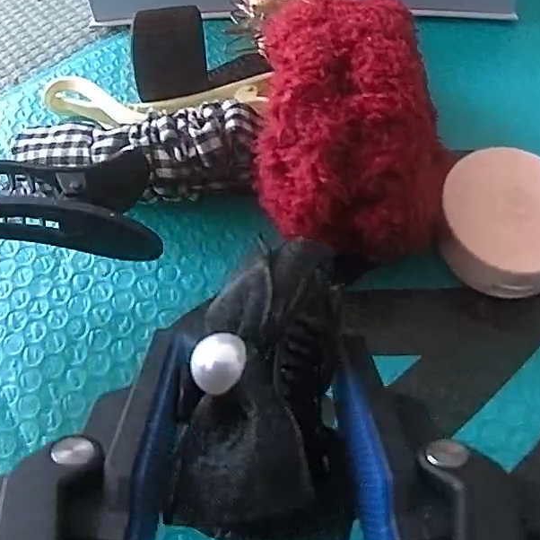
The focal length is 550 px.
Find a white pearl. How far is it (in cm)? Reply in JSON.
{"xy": [215, 363], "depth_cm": 9.3}
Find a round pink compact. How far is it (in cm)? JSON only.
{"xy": [514, 222], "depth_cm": 15.9}
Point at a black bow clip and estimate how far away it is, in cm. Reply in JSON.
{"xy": [259, 441], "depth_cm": 8.7}
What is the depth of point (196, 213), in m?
0.198
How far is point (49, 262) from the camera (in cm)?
18.9
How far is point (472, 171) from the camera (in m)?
0.173
